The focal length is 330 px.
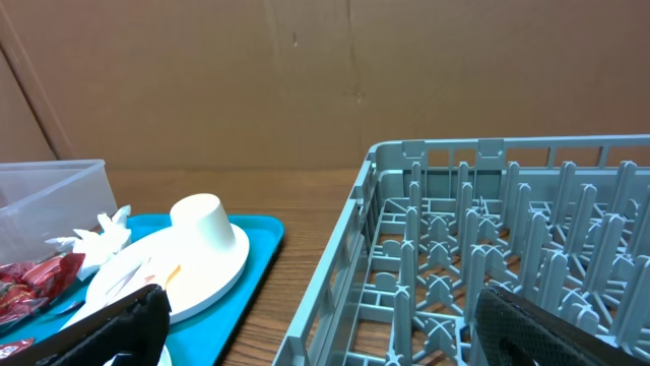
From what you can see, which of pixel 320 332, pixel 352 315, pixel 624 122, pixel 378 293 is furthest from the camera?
pixel 624 122

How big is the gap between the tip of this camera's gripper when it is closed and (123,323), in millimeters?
50

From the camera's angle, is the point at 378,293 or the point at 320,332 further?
the point at 378,293

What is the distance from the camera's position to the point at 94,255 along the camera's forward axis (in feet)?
1.356

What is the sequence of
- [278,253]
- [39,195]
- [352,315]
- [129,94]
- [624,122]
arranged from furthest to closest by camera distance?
[129,94], [624,122], [39,195], [278,253], [352,315]

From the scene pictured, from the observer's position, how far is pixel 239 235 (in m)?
0.415

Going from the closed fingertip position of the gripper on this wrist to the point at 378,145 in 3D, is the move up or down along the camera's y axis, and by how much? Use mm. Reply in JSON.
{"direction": "up", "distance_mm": 83}

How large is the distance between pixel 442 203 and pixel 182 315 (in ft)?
1.117

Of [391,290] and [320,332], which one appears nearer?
[320,332]

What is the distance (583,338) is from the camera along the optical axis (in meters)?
0.063

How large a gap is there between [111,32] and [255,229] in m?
0.525

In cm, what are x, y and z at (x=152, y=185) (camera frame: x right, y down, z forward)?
(-36.4, 0.9, 70.6)

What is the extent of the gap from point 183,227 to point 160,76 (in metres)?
0.439

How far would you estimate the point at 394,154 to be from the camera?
44.9cm

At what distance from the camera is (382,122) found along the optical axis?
1.948 feet

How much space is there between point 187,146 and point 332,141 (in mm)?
336

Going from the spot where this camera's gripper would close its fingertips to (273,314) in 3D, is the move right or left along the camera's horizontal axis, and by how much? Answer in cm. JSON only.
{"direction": "left", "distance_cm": 4.9}

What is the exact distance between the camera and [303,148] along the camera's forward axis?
2.167 feet

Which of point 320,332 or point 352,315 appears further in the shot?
point 352,315

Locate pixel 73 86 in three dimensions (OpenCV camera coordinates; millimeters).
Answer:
(-566, -215, 743)

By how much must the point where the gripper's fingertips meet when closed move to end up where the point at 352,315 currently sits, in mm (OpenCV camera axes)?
(27, 82, 191)

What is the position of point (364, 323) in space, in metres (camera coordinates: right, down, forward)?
(0.039, 0.133, 0.308)

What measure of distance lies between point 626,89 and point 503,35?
0.194 metres

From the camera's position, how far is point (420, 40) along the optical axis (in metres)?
0.519

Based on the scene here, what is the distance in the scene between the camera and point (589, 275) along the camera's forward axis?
0.292m

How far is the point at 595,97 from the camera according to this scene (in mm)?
491

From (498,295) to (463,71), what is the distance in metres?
0.516
